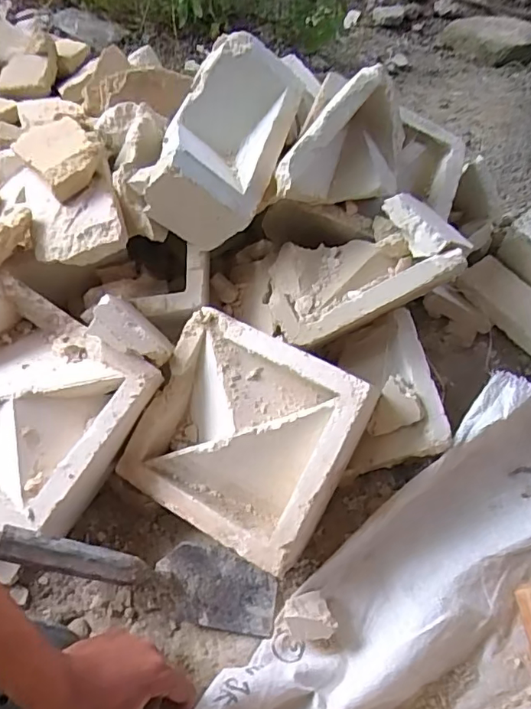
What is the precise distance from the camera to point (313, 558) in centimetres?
56.5

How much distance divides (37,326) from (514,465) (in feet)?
1.798

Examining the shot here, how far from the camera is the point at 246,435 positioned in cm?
51.4

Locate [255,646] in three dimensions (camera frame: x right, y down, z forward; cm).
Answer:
(-0.9, 28.0, 51.2)

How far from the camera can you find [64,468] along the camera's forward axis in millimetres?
487

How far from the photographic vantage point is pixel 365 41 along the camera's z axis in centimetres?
128.0

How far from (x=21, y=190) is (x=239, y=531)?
45.6cm

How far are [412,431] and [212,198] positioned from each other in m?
0.314

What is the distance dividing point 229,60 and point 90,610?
0.575m

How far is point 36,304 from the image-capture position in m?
0.548

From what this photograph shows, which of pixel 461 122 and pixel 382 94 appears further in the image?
pixel 461 122

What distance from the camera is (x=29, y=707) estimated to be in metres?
0.389

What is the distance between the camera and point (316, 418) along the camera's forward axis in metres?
0.501

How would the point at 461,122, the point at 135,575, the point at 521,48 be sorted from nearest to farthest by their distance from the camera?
the point at 135,575 → the point at 461,122 → the point at 521,48

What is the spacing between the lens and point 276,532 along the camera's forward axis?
0.486 m

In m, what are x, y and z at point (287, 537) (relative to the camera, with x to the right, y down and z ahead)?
(0.020, 0.165, 0.483)

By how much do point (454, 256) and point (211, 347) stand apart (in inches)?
10.04

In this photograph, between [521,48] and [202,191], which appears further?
[521,48]

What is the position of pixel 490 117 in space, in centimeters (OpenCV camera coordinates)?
(36.9, -38.8, 87.4)

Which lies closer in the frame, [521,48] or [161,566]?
[161,566]

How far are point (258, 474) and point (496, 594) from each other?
26.8 centimetres

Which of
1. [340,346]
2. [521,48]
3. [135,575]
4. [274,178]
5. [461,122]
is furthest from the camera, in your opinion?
[521,48]

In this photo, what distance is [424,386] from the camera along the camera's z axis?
56.5 cm
